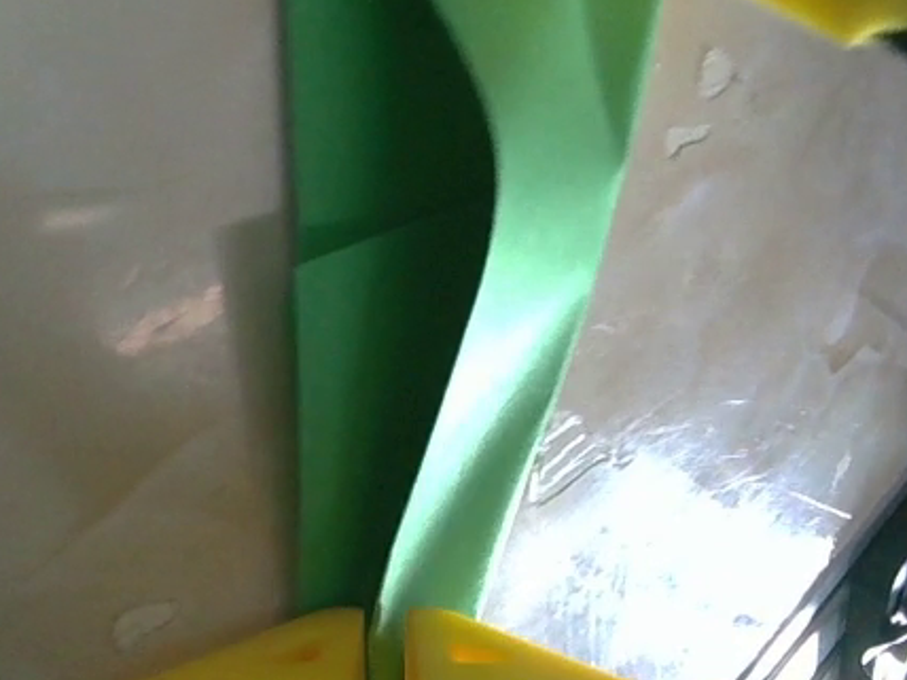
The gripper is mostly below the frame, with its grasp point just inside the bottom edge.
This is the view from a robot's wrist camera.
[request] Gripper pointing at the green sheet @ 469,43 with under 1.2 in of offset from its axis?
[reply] no
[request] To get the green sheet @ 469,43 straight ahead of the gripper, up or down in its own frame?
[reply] up
